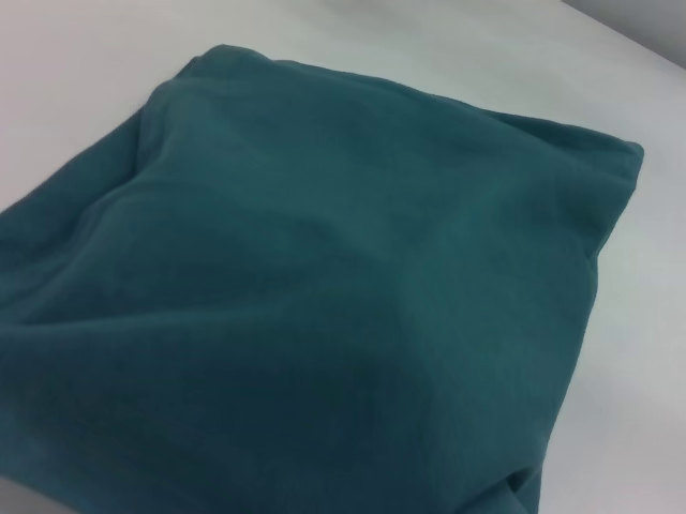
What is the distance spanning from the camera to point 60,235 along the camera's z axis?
25.5 centimetres

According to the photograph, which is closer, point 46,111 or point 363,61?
point 46,111

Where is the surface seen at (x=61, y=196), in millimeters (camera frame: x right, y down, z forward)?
(-110, -26, 265)

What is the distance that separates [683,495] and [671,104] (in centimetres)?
37.8

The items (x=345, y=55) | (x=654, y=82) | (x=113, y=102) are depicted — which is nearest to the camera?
(x=113, y=102)

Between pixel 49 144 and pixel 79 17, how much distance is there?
10.7 cm

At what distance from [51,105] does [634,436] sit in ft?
0.962

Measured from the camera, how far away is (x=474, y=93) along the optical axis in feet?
1.440

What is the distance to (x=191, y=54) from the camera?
0.363m

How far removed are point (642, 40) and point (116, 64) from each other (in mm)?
501

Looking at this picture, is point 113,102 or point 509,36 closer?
point 113,102

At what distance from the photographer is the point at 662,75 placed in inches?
22.73

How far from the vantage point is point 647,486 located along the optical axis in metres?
0.262

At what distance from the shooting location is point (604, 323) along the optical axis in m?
0.322

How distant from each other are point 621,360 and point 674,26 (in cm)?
42.9

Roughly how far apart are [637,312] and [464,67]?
0.701 ft

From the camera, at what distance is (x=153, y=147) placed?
29.6 cm

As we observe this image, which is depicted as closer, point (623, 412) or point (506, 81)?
point (623, 412)

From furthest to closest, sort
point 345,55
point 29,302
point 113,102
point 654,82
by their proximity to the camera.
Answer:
point 654,82
point 345,55
point 113,102
point 29,302

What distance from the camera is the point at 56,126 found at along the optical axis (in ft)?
0.952

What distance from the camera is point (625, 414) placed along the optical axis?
0.936ft

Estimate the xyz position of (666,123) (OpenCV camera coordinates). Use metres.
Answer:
(0.255, -0.106, 0.509)

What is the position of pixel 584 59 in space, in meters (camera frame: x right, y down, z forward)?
(0.205, -0.166, 0.543)
